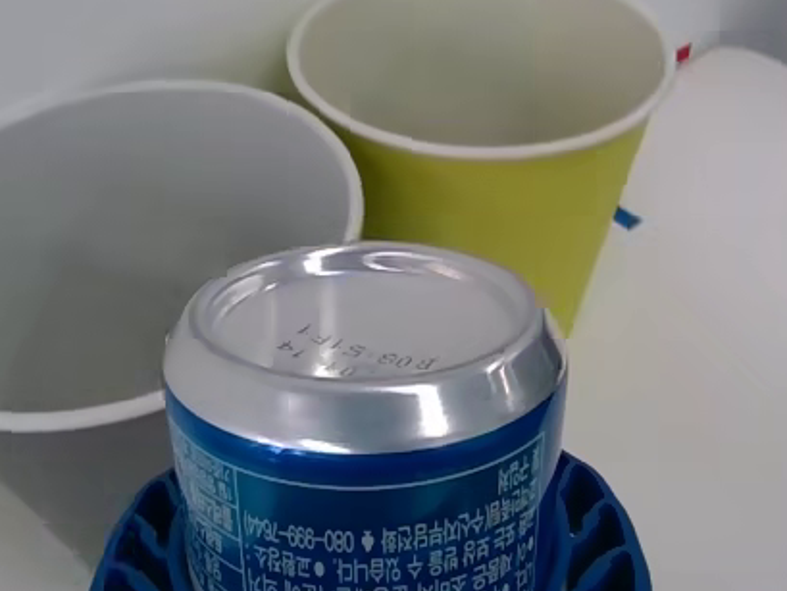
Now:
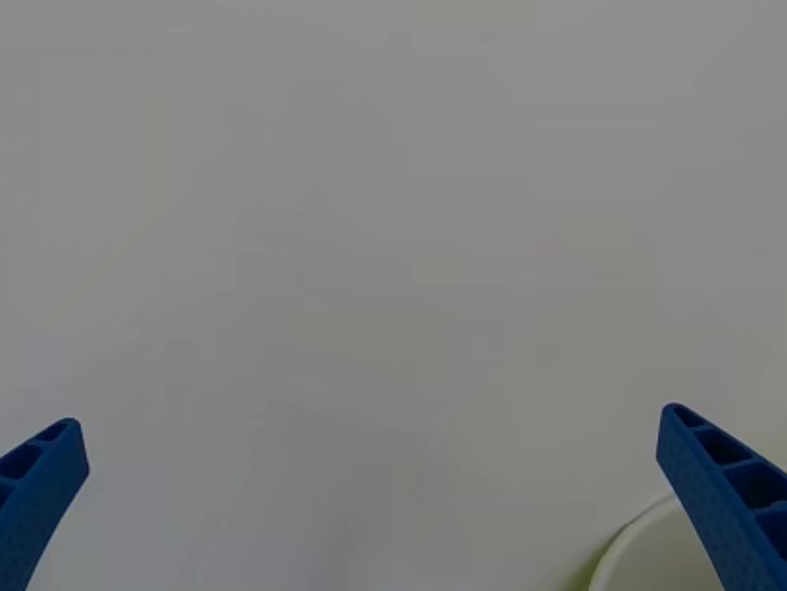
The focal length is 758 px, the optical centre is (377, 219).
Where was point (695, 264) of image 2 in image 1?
out of view
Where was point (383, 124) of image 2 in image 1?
out of view
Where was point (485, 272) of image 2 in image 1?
out of view
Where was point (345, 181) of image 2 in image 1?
out of view
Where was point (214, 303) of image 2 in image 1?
out of view
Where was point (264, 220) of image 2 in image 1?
out of view
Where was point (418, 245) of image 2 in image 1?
out of view
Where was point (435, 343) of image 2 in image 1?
out of view
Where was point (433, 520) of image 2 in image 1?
out of view
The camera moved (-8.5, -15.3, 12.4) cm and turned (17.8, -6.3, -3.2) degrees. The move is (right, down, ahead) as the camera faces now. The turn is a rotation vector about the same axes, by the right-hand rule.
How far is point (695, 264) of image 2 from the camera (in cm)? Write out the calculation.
Same point in image 1: out of view, so can't triangulate
Estimated depth ≈ 33.0 cm
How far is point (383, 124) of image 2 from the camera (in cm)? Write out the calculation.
Same point in image 1: out of view, so can't triangulate
Estimated depth ≈ 22.4 cm
